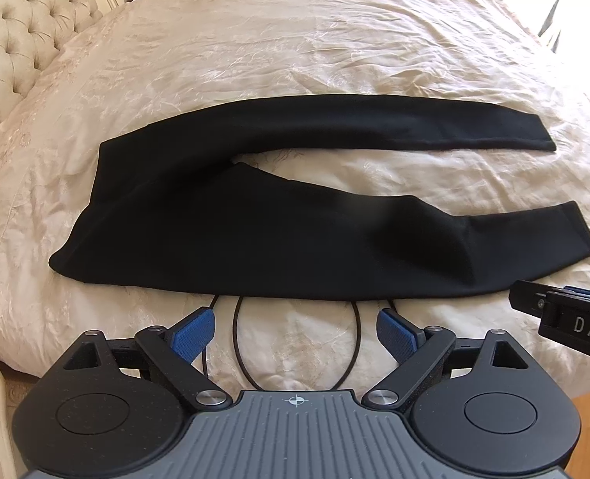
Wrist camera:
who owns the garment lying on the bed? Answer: The photo doesn't show who owns it, so I can't tell.
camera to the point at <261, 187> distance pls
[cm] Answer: 35.6 centimetres
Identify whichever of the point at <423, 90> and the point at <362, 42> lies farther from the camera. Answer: The point at <362, 42>
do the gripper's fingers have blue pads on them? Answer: Yes, there are blue pads on the gripper's fingers.
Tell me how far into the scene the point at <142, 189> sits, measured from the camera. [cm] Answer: 36.1 centimetres
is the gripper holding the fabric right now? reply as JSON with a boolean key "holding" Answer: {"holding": false}
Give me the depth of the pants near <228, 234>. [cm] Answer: 33.0 centimetres
